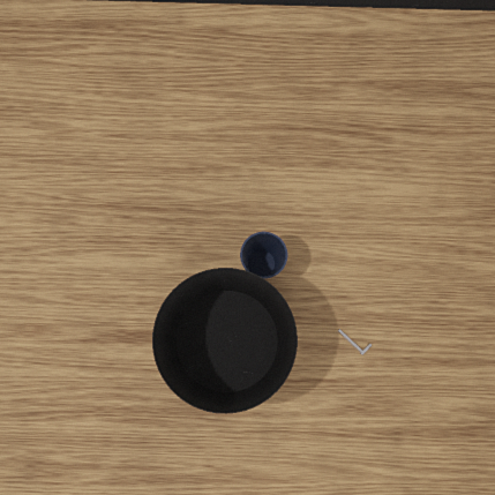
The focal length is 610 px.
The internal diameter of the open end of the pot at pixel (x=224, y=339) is 194 mm.
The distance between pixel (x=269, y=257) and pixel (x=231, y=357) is 174 mm.
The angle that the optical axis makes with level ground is 81°.
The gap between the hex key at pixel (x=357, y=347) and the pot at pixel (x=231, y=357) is 95 mm.
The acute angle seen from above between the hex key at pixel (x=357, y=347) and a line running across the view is 44°.
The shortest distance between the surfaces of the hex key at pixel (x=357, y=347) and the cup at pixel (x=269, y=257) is 139 mm.
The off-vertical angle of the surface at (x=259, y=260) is 89°.
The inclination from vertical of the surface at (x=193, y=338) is 90°.
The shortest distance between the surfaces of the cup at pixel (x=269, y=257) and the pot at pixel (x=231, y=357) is 6 mm.
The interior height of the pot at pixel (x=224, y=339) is 164 mm.
